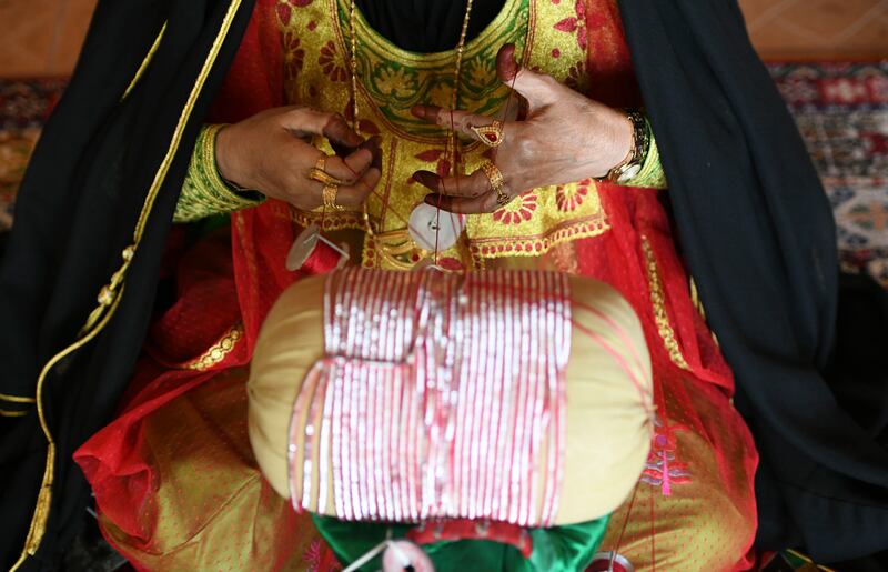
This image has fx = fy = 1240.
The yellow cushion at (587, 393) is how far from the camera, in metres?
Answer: 0.941 metres
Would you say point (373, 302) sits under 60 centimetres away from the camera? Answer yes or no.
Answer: no
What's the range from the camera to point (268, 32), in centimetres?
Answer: 140.4 centimetres
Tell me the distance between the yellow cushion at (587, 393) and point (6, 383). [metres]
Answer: 0.768 metres
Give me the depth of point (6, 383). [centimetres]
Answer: 141.1 centimetres
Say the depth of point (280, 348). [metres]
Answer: 0.964 metres
